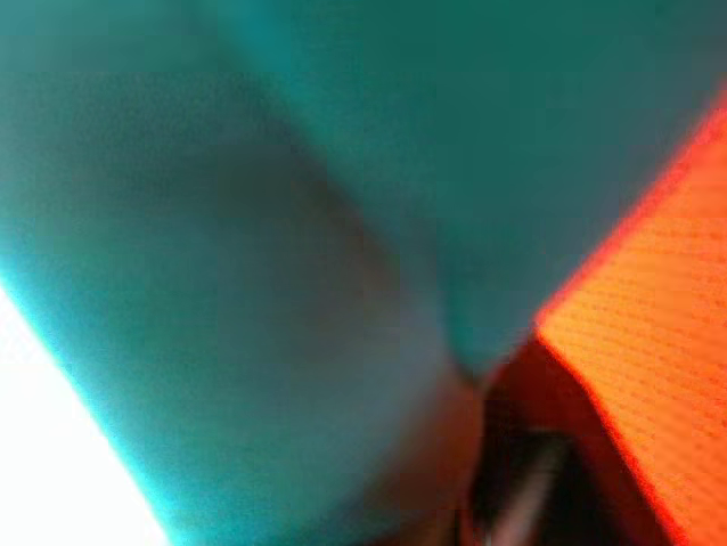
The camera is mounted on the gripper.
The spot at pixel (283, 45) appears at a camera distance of 5 cm.
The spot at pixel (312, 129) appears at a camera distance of 6 cm.
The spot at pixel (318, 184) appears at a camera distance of 6 cm.
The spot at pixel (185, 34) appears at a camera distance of 6 cm.
